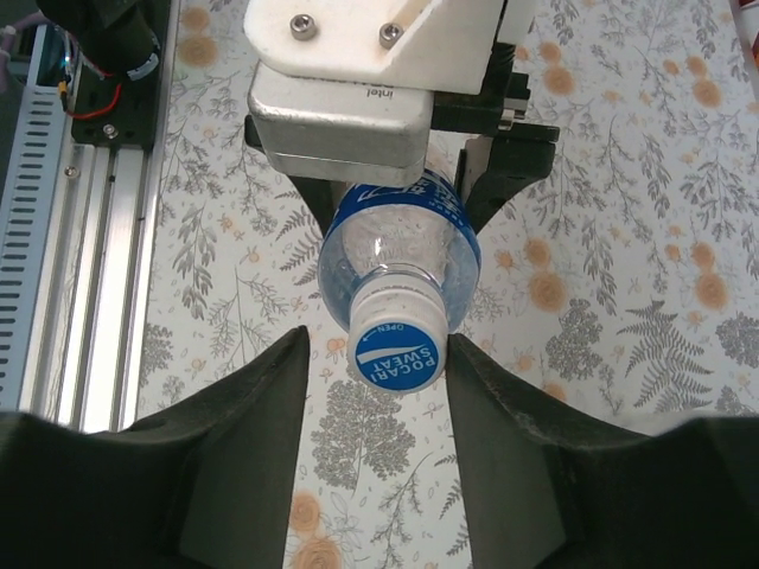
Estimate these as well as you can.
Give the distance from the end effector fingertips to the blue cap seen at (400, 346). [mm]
Looks like 18 mm.
